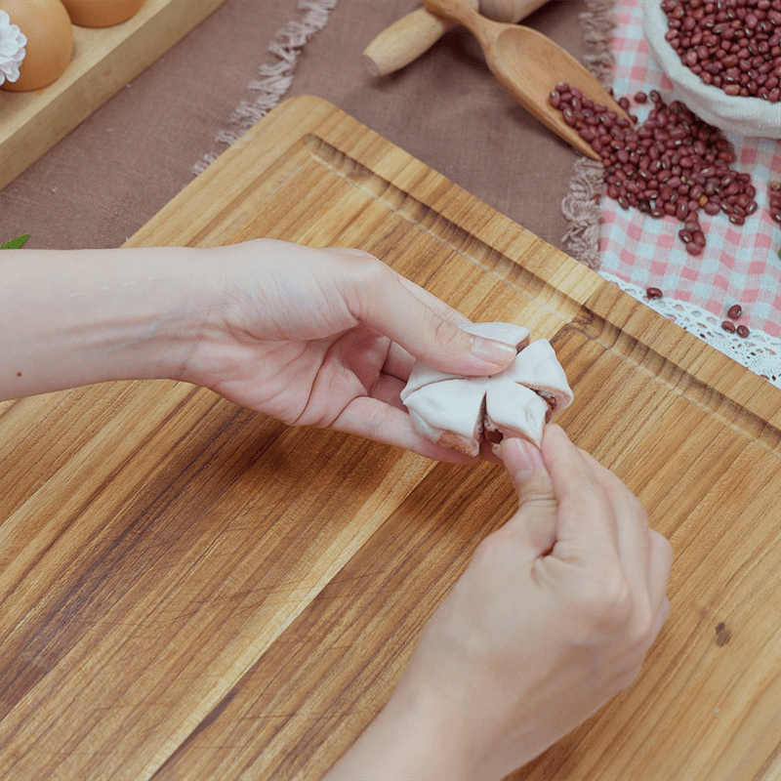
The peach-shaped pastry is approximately 0.06 m in width.
